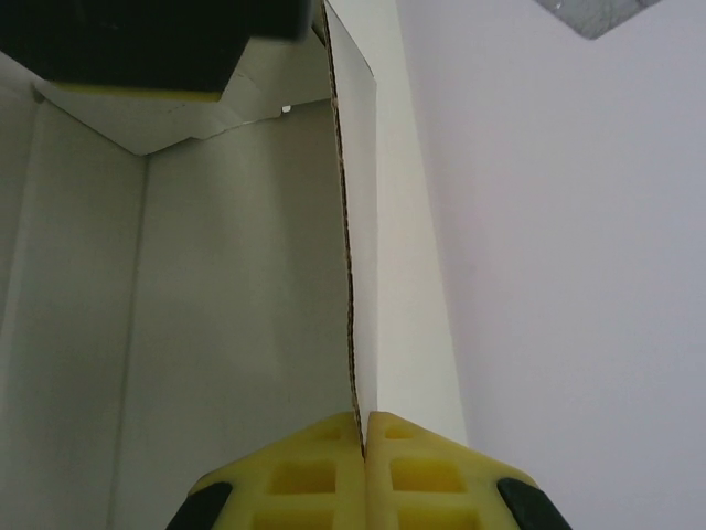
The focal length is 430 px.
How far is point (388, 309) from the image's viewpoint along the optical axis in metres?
0.36

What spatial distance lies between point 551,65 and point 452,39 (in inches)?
3.89

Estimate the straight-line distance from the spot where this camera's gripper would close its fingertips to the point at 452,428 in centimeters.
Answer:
45.0

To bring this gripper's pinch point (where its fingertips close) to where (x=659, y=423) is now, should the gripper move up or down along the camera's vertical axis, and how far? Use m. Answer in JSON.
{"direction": "down", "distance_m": 0.130}

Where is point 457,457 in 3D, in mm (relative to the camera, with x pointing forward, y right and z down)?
(70, 17, 32)

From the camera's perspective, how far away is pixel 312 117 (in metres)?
0.13

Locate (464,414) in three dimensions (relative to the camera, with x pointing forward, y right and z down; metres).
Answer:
(0.556, 0.142, 0.193)

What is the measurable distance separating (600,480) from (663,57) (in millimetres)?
449

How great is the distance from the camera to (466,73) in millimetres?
430

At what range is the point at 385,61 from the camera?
0.38 m

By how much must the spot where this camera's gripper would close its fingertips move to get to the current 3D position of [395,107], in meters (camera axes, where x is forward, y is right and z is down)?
(0.305, 0.036, -0.181)

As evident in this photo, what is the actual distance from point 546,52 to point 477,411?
0.41 meters

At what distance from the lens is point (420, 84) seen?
1.487 ft

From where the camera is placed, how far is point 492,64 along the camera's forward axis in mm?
415

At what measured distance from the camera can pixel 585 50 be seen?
0.37m

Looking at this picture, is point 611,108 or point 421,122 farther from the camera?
point 421,122

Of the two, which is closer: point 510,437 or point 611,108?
point 611,108

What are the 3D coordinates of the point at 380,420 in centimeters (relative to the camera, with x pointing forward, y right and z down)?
(8.6, 0.5, 3.1)

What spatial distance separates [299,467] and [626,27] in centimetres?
43.1

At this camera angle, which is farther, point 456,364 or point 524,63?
point 456,364

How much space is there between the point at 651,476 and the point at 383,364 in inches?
14.25

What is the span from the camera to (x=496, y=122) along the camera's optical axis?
431mm

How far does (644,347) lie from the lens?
0.43m

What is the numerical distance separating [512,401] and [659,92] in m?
0.36

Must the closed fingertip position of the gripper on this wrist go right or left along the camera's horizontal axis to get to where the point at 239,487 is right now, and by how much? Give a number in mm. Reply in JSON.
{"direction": "left", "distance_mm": 18}

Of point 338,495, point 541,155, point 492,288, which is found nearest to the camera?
point 338,495

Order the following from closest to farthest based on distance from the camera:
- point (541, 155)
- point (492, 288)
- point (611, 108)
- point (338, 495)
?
point (338, 495) → point (611, 108) → point (541, 155) → point (492, 288)
